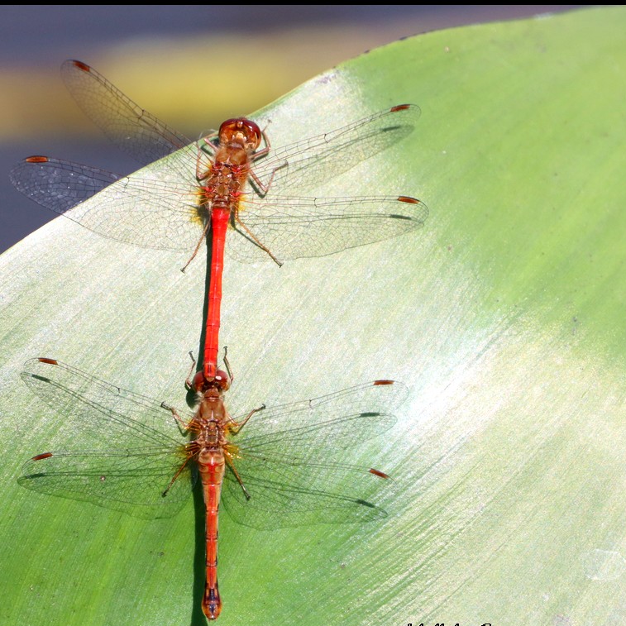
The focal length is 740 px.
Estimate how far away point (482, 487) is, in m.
0.081
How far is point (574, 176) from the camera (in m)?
0.087
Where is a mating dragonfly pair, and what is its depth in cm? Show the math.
Pixel: (258, 227)
Endpoints: (212, 617), (225, 123)
Size in pixels = √((225 - 212)² + (617 - 123)²) = 494 px
Actual size ≈ 5.9 cm
Distance = focal length · actual size / size in pixels = 740 · 5.9 / 494 = 8.8 cm
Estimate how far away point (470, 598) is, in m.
0.077
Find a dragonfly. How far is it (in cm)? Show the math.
Pixel: (222, 188)
Endpoints: (14, 170), (426, 207)
Size in pixels = √((426 - 14)² + (207 - 170)²) = 414 px
Actual size ≈ 5.2 cm
Distance = focal length · actual size / size in pixels = 740 · 5.2 / 414 = 9.3 cm
